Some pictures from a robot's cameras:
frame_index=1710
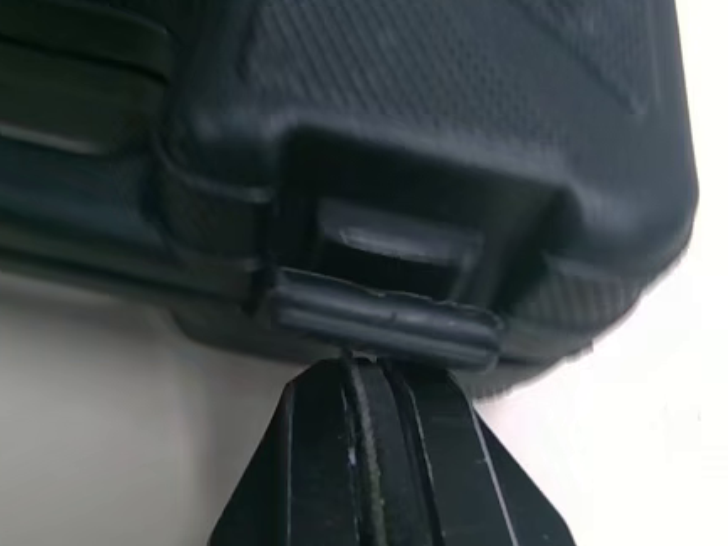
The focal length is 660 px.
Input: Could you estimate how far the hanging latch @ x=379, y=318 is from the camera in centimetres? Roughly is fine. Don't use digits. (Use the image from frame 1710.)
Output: Seven centimetres.
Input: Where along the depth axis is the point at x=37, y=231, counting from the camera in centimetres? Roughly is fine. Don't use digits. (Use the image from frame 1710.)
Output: Eight centimetres.
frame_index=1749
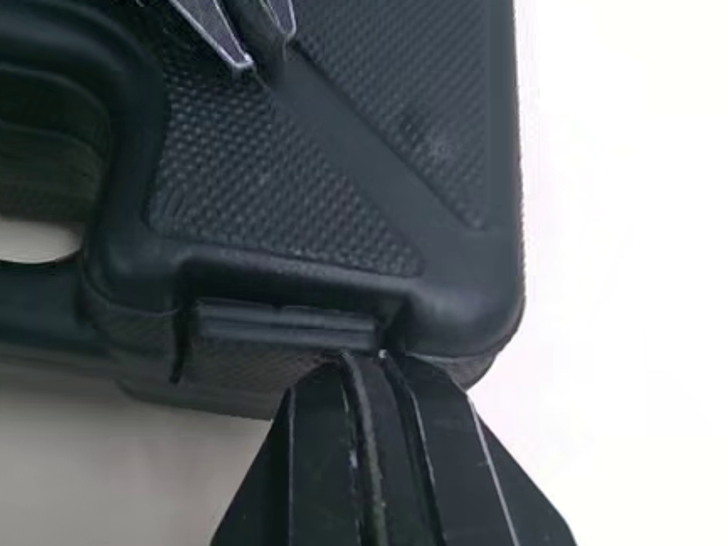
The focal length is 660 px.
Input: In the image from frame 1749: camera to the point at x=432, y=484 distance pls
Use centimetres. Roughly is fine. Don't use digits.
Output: Six centimetres.
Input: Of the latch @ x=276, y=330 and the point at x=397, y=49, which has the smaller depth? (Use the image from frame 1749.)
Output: The latch @ x=276, y=330.
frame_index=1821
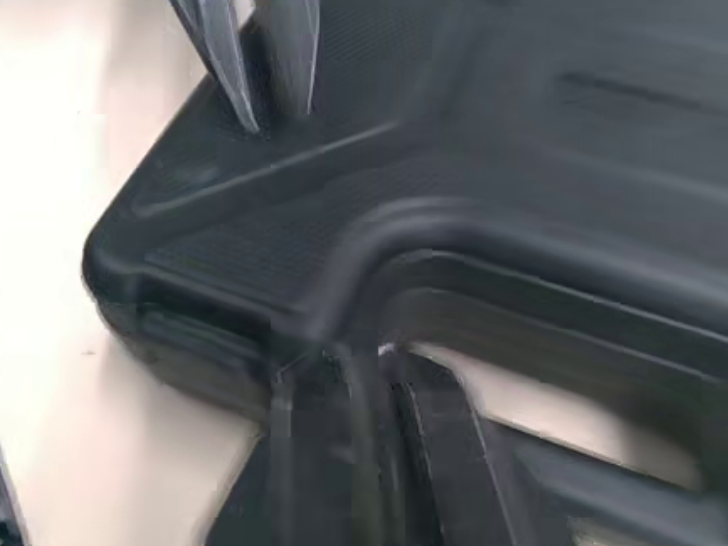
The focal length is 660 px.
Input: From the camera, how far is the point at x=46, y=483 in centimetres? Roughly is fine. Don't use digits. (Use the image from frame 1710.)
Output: Ten centimetres.
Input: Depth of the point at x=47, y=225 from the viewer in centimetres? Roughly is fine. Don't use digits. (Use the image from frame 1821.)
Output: Twenty-two centimetres.
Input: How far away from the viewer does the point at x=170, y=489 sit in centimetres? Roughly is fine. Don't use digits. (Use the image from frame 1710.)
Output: Ten centimetres.
